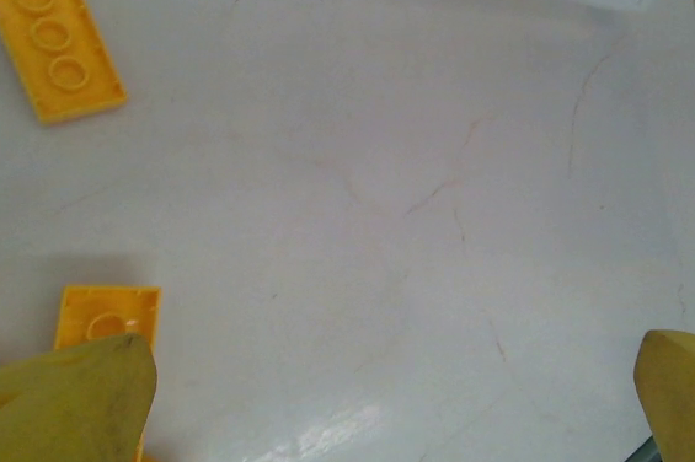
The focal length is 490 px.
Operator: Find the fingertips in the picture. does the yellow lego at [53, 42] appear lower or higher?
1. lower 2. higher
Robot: 2.
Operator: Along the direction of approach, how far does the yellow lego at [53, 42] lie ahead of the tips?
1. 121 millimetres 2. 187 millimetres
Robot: 1.
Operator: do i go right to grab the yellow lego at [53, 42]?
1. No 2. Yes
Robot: 1.
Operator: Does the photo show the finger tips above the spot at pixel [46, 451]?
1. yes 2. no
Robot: 1.
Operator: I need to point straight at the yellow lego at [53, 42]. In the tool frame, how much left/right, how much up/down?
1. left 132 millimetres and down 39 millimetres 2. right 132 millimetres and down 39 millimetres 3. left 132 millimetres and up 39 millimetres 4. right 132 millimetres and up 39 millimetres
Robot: 3.
